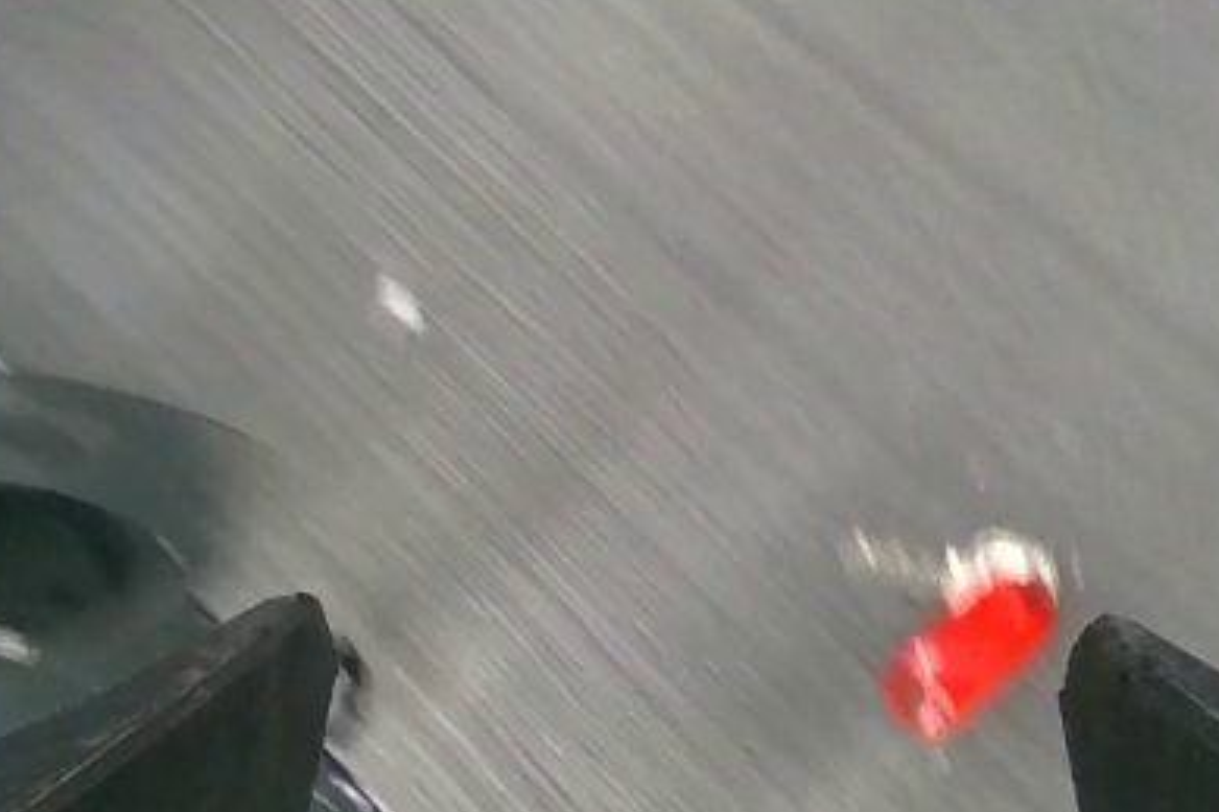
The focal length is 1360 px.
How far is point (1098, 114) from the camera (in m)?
0.344
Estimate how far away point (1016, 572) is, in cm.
33.4
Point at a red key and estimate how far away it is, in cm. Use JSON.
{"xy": [979, 647], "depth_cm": 32.8}
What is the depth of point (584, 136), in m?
0.375
